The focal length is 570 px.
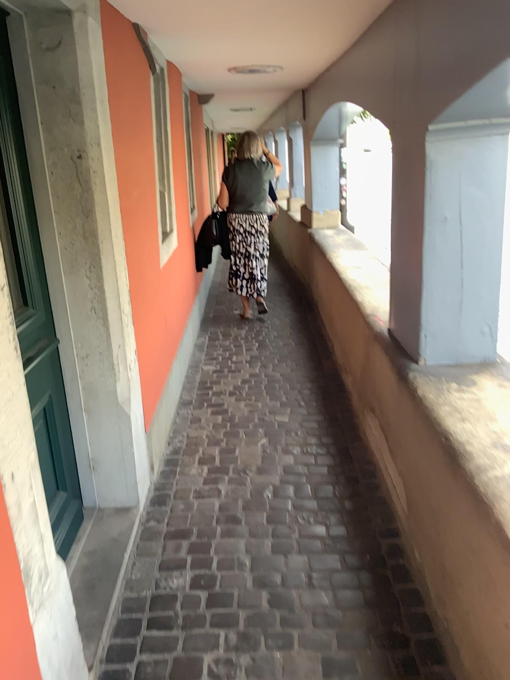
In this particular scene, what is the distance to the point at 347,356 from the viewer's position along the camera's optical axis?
139 inches

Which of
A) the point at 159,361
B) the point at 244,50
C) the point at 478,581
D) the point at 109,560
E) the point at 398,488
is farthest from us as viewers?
the point at 244,50

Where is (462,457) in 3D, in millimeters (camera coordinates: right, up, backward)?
(584, -349, -1588)

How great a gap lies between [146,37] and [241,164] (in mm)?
2227

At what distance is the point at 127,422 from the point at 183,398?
1341 mm

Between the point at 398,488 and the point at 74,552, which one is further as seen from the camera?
the point at 398,488

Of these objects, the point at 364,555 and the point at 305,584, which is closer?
the point at 305,584

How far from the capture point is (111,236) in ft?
6.80

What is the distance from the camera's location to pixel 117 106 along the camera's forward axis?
2.24 metres

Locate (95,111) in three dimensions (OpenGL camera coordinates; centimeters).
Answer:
(-54, 75, -193)

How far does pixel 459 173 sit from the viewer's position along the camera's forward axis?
194cm

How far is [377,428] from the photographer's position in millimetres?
2654

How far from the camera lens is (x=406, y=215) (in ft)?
7.38

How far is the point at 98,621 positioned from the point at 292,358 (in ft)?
8.82

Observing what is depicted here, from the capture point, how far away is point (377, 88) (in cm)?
253

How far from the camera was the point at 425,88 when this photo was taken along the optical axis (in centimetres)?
186

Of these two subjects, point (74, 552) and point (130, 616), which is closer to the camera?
point (130, 616)

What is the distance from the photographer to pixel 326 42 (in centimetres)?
297

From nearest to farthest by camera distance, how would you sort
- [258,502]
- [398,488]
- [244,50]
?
[398,488], [258,502], [244,50]

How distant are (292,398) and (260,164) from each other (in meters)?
2.27

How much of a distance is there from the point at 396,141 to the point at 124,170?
1.11m

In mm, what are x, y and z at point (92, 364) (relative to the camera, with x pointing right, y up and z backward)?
(-617, -120, -2172)

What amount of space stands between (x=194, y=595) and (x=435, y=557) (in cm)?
82
